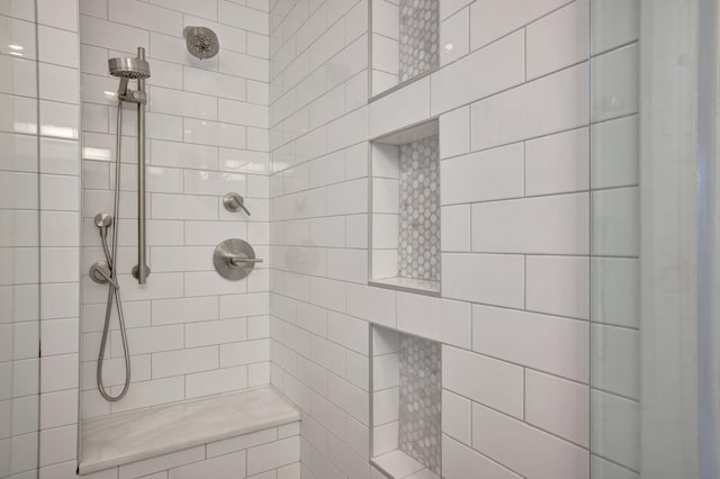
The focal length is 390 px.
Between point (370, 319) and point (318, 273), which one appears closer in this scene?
point (370, 319)

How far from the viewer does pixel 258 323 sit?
77.0 inches

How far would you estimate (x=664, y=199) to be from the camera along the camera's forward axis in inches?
17.8

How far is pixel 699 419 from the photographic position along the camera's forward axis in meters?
0.43

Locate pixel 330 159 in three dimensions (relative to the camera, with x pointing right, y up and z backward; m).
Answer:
(-0.11, 0.30, -1.43)

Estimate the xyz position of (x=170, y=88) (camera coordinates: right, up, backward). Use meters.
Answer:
(-0.86, 0.68, -1.75)

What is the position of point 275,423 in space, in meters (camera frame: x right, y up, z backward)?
(-0.35, -0.76, -1.60)

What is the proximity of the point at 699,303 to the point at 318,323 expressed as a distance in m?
1.23

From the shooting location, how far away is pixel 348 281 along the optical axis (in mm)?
1329

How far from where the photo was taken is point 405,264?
126 cm

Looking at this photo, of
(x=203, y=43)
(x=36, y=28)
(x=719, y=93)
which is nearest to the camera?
(x=719, y=93)

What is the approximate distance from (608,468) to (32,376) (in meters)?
1.50

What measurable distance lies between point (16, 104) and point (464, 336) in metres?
1.31

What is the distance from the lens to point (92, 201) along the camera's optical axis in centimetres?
160

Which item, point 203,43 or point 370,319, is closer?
point 370,319

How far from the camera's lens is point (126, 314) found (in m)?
1.67

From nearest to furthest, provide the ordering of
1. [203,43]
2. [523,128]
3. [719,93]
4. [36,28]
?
[719,93] < [523,128] < [36,28] < [203,43]

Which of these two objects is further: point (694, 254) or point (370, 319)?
point (370, 319)

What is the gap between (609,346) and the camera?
0.52 meters

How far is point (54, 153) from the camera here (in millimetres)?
1256

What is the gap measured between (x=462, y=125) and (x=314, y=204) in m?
0.77

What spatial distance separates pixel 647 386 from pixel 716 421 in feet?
0.23

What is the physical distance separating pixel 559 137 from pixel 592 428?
1.57ft
